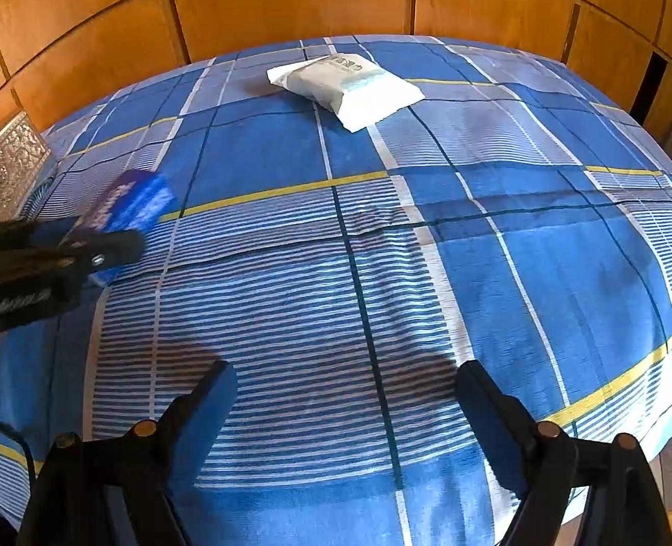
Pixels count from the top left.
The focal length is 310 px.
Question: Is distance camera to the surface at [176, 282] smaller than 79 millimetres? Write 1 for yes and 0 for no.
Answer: 0

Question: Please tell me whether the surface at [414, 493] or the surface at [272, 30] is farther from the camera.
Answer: surface at [272, 30]

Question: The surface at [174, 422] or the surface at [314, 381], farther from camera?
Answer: surface at [314, 381]

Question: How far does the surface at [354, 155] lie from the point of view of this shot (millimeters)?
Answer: 197

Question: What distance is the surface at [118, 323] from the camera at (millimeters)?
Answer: 130

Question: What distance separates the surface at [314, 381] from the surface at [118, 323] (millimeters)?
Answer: 105

